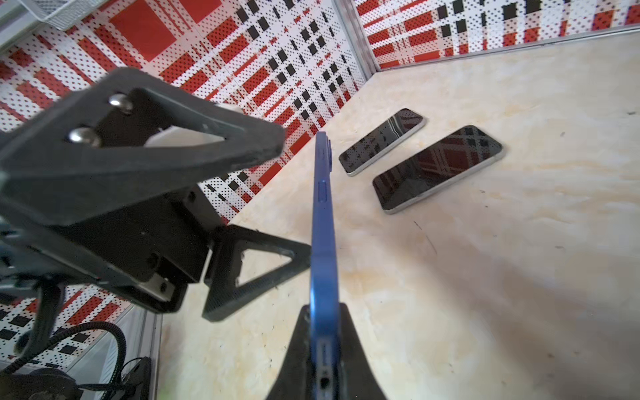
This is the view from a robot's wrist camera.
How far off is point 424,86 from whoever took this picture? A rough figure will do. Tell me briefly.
0.43 metres or so.
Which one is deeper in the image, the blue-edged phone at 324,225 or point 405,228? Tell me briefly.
Point 405,228.
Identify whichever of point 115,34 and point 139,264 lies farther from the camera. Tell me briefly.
point 115,34
